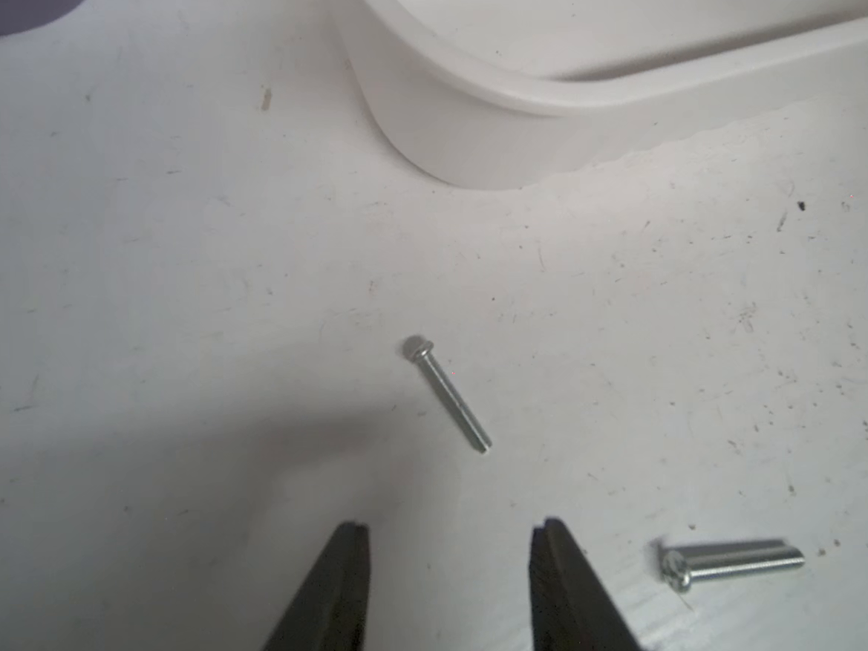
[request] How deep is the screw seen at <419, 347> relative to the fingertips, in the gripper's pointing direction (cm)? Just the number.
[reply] 5.8
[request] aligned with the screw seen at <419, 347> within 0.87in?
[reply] yes
